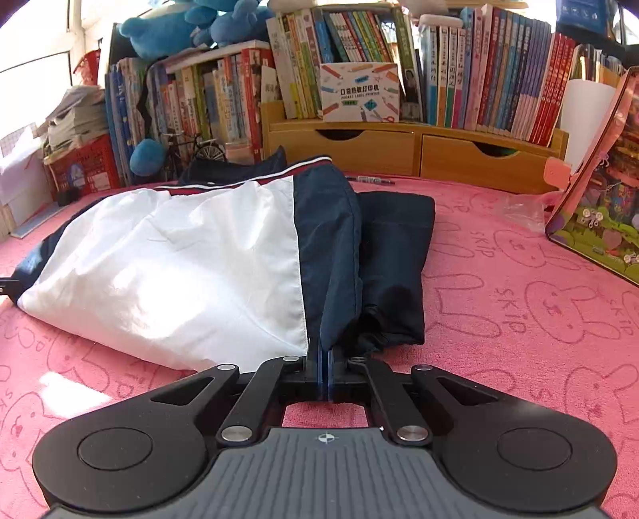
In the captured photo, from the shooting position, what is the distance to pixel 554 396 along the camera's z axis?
140 millimetres

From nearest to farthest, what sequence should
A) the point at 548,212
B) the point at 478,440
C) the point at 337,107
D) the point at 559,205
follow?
the point at 478,440
the point at 559,205
the point at 548,212
the point at 337,107

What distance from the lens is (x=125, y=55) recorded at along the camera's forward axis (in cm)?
39.6

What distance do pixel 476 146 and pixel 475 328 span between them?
31.6 cm

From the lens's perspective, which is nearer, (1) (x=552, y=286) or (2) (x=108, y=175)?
(1) (x=552, y=286)

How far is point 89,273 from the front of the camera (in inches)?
5.97

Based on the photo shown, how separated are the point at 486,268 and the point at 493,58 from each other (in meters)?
0.35

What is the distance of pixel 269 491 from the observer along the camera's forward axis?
1.61 inches

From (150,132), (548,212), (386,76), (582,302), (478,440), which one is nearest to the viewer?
(478,440)

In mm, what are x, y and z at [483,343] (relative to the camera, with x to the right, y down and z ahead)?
(109, 47, 184)

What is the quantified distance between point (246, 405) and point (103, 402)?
0.17 m

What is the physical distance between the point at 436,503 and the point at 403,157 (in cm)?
44.9

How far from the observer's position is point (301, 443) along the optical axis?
0.179 ft

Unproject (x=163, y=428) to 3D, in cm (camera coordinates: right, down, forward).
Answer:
(-3.6, 3.4, 5.3)

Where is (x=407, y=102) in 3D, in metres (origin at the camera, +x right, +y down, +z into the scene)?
(0.130, -0.277, 0.411)

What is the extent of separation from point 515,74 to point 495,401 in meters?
0.50

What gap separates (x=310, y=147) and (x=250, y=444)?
455 mm

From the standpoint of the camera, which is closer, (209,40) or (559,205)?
(559,205)

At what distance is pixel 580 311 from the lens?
19.3 centimetres

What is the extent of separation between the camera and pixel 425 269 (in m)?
0.25

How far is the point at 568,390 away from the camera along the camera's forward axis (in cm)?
14.0

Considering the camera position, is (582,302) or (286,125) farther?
(286,125)

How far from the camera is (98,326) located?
153 millimetres
